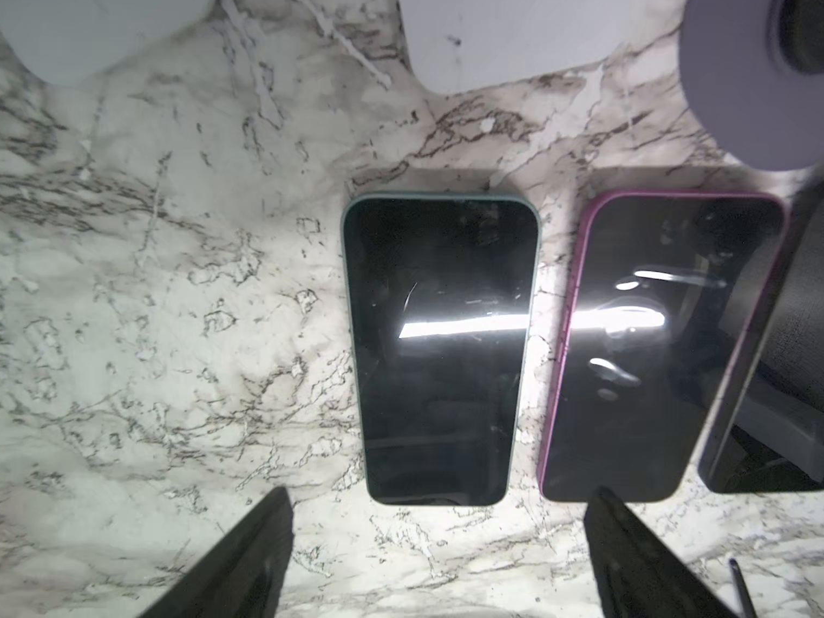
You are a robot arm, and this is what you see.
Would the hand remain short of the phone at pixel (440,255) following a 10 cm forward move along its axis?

No.

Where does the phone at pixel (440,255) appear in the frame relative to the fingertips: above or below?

Above.

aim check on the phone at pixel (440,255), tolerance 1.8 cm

No.

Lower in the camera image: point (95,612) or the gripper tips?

Point (95,612).

